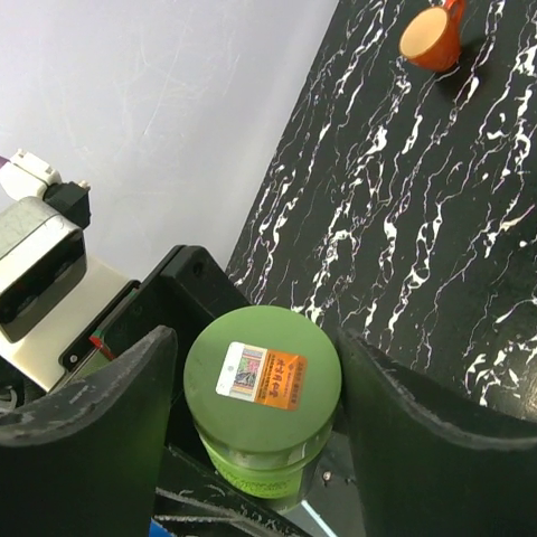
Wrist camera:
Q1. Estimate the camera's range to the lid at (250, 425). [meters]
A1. 0.131 meters.

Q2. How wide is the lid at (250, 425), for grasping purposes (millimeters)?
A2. 49 millimeters.

